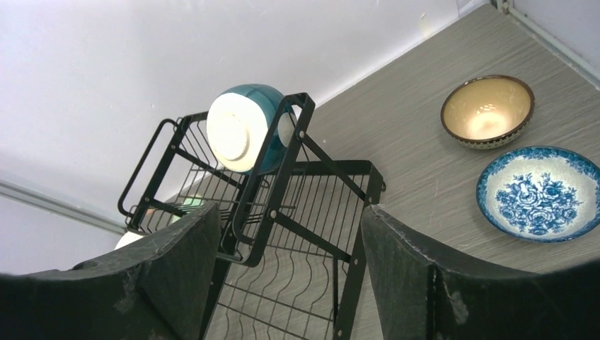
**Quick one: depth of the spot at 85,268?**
The depth is 7.0cm.

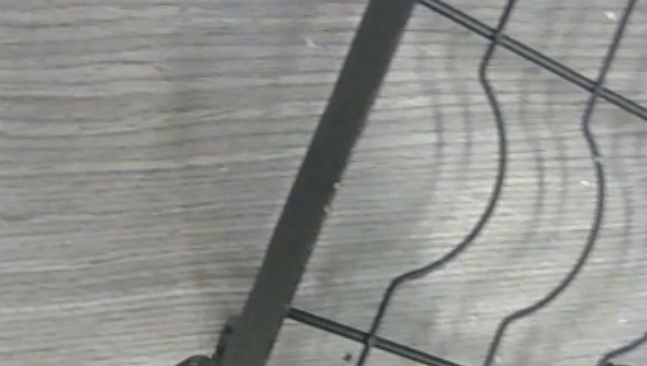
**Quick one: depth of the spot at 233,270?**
The depth is 23.1cm.

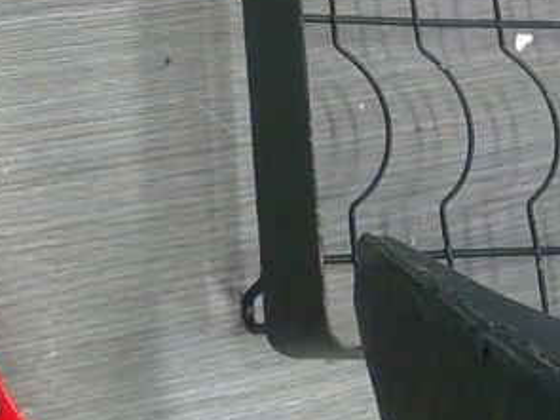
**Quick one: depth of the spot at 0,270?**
The depth is 27.4cm.

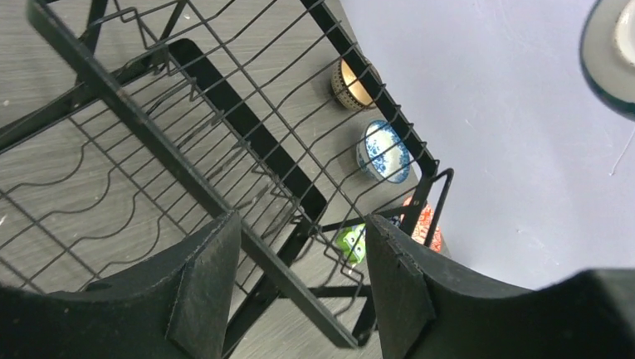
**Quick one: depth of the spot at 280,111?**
The depth is 57.5cm.

